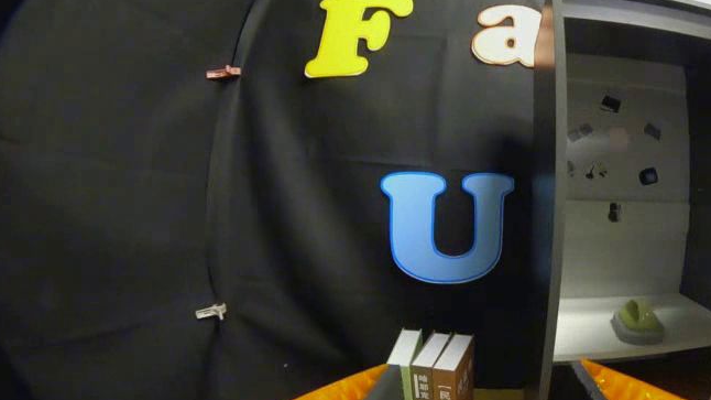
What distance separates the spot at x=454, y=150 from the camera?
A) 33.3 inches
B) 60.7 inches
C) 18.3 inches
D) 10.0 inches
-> A
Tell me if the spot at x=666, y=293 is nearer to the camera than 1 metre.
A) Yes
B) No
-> A
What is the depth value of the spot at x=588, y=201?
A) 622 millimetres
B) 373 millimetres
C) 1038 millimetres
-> A
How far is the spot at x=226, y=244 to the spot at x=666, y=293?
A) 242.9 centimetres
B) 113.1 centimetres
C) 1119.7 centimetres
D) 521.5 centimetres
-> B
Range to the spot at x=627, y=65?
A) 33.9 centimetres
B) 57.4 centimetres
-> B
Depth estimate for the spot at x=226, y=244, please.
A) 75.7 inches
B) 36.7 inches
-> B
